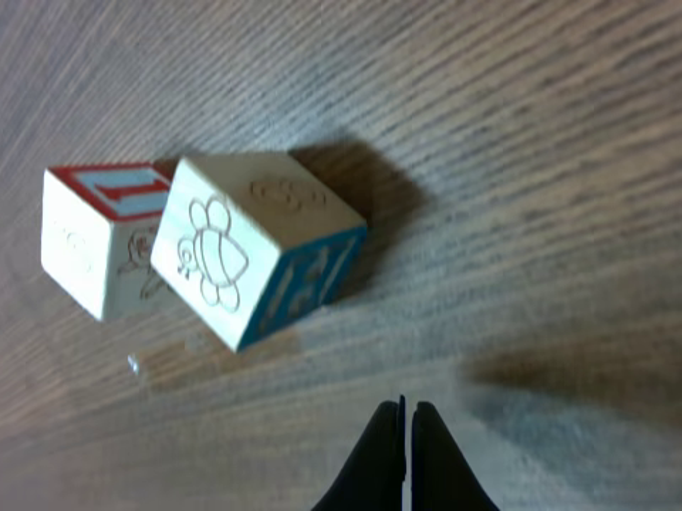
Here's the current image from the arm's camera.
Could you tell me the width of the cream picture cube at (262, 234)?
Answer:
4.3 centimeters
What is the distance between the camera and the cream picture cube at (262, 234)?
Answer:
8.5 centimeters
